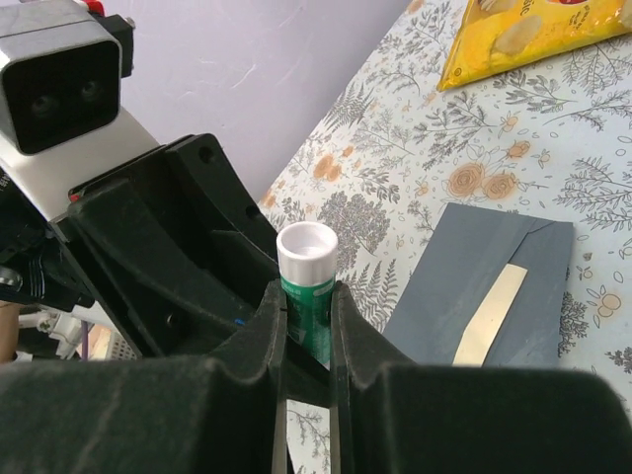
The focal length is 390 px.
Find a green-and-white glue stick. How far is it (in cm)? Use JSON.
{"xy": [306, 244], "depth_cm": 12.9}
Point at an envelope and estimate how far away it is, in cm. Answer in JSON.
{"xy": [475, 241], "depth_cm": 35.5}
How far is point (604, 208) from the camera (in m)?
0.284
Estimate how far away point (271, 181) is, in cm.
80.0
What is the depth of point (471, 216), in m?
0.370
